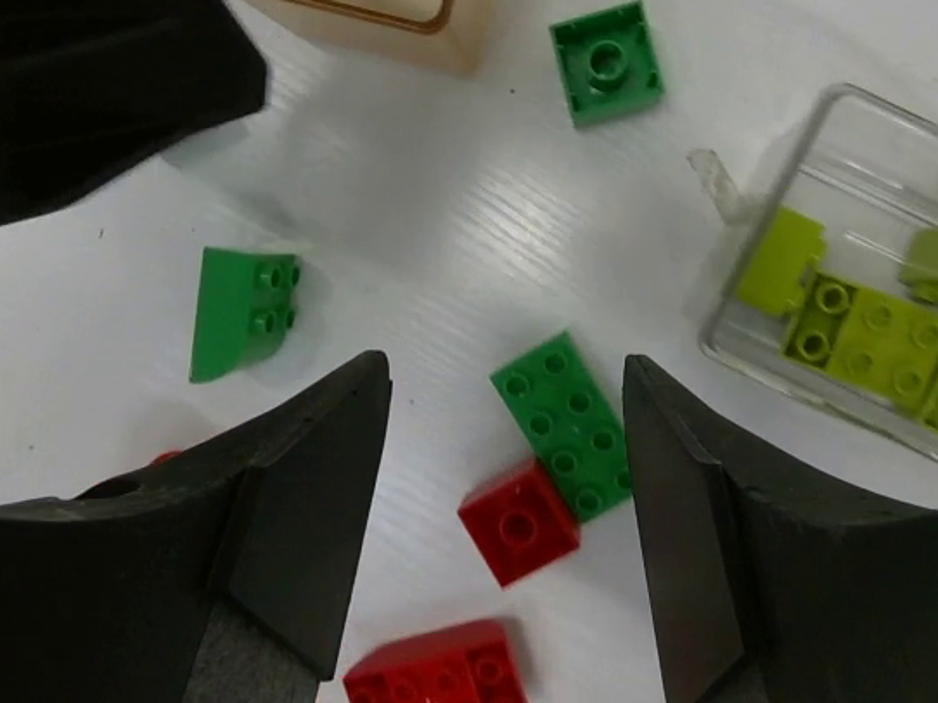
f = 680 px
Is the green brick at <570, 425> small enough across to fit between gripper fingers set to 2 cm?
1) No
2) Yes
1)
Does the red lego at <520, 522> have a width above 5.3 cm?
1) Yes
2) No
2)
